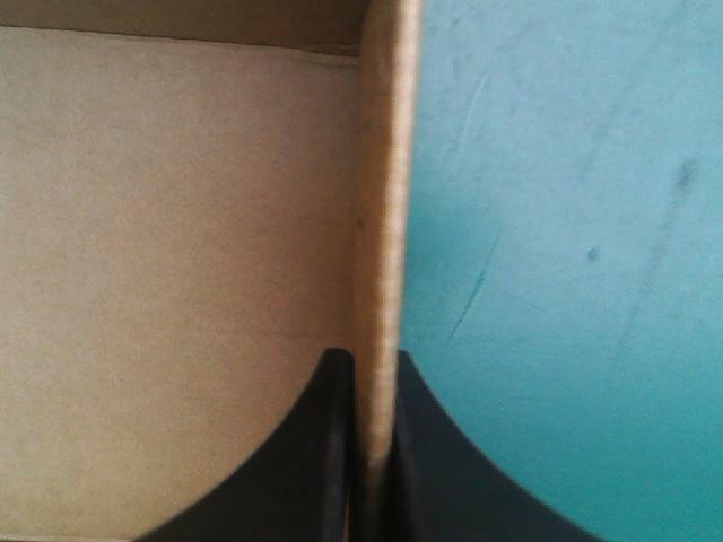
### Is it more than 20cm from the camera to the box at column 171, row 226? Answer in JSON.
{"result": false}

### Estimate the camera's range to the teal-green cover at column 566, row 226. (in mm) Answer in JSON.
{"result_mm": 179}

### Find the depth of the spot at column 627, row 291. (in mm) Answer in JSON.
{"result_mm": 184}

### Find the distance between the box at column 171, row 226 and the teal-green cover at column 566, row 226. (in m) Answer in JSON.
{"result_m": 0.124}

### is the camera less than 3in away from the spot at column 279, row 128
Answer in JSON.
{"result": false}

